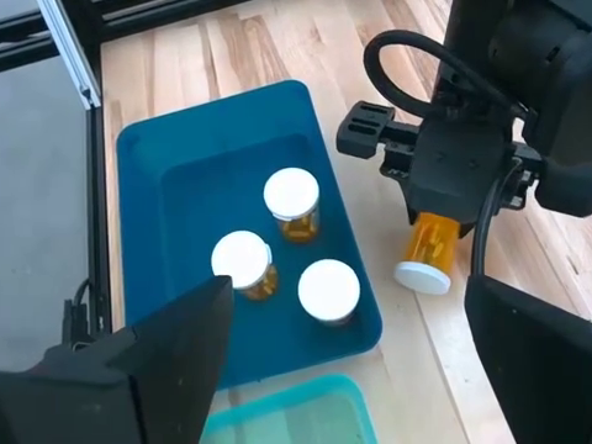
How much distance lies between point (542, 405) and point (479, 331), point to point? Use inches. 0.9 inches.
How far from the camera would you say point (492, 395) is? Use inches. 11.9 inches.
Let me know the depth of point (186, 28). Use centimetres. 53.4 centimetres.
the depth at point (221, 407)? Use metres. 0.333 metres.
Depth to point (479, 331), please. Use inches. 3.8 inches.
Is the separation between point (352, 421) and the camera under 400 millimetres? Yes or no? Yes.
